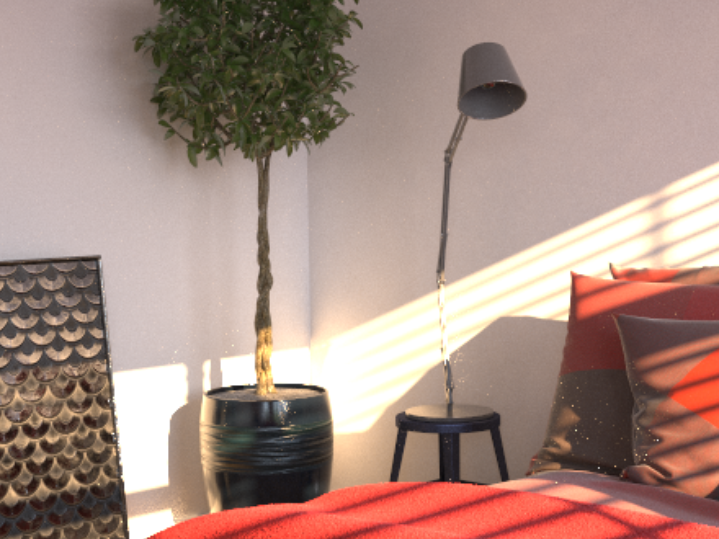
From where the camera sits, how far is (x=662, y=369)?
343cm

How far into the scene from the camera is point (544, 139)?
462 cm

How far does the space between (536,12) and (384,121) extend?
74 centimetres

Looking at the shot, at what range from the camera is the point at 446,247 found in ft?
16.2

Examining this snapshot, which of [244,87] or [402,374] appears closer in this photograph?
[244,87]

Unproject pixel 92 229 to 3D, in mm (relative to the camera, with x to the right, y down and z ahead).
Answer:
(-866, -130, 4689)

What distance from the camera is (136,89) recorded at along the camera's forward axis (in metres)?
4.80

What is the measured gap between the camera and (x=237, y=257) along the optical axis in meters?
5.15

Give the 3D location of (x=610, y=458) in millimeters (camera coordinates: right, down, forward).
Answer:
(614, 462, 3547)

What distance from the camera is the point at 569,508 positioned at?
2.62 metres

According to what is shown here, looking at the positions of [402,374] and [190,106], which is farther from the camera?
[402,374]

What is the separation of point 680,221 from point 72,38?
1.99 m

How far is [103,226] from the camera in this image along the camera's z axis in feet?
15.5

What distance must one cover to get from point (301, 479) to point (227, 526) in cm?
194

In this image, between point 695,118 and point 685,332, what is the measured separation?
3.23ft

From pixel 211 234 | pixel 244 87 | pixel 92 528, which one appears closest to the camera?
pixel 92 528

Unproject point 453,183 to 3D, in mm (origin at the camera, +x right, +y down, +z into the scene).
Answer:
(318, -291, 4895)

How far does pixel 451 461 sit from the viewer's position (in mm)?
4436

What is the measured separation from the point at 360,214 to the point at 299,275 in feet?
1.16

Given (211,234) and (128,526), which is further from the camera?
(211,234)

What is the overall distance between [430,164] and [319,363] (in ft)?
3.02

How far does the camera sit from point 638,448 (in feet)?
11.1

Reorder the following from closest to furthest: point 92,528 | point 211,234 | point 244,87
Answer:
point 92,528 → point 244,87 → point 211,234
